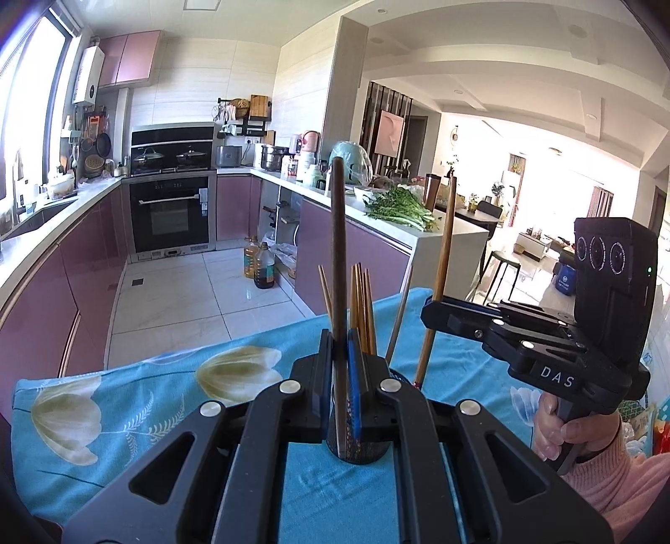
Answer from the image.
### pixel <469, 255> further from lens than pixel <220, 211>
No.

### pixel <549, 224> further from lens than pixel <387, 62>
Yes.

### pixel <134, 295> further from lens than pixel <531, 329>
Yes.

